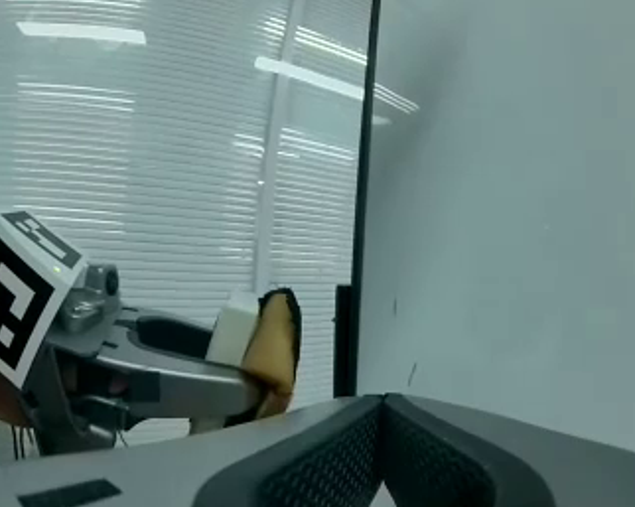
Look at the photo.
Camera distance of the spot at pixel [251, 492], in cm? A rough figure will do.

Roughly 6 cm

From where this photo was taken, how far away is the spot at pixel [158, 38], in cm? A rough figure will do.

Roughly 75 cm

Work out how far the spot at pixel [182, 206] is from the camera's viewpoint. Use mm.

Roughly 807 mm

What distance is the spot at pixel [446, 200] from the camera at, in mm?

Roughly 267 mm

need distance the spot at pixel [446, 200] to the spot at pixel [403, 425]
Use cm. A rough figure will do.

Roughly 23 cm

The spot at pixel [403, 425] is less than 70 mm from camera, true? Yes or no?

No

